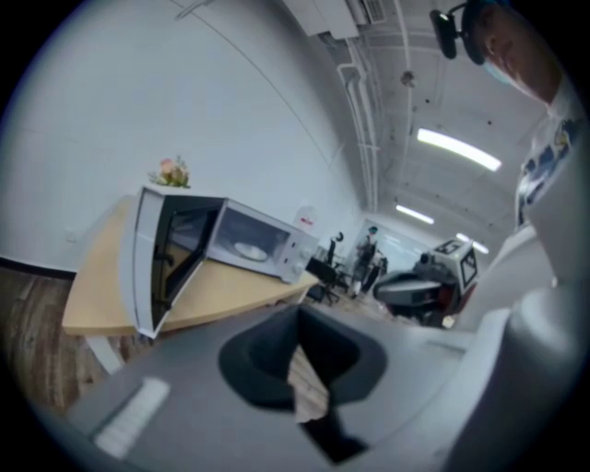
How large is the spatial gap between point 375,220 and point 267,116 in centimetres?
453.7

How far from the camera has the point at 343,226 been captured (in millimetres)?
3678

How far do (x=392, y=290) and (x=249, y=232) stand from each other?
0.537 m

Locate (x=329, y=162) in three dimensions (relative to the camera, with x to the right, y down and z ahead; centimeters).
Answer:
(54.3, -124.2, 218.8)

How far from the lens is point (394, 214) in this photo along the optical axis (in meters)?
4.240

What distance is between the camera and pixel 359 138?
1999 millimetres

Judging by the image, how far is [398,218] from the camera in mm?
4151

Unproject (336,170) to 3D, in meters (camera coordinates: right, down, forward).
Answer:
(0.717, -1.225, 2.419)

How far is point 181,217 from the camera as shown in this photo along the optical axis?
17.9 cm

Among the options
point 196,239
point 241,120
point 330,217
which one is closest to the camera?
point 196,239

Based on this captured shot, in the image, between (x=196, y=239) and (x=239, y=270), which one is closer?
(x=196, y=239)

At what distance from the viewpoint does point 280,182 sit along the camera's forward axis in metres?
1.572

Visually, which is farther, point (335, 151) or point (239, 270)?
point (335, 151)

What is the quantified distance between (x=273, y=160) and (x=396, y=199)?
4717mm

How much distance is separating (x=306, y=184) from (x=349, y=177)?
1605 mm

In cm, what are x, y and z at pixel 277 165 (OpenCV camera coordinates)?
(-22.7, -76.5, 141.9)

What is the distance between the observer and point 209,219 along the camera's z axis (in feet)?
1.261

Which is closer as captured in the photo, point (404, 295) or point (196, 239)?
point (404, 295)

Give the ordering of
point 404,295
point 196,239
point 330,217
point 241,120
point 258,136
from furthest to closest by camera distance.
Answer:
1. point 330,217
2. point 258,136
3. point 241,120
4. point 196,239
5. point 404,295

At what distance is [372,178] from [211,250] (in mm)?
3594

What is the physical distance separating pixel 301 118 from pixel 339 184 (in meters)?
1.604

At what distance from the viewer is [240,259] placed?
51.6 centimetres

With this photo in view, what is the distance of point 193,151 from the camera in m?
0.759
